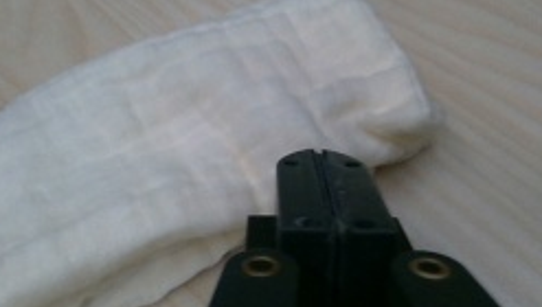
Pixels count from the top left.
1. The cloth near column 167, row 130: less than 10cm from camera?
no
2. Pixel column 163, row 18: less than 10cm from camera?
no
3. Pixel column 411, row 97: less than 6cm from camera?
no
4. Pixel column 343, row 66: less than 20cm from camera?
yes
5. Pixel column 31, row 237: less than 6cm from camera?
no
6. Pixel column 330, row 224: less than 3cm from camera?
no
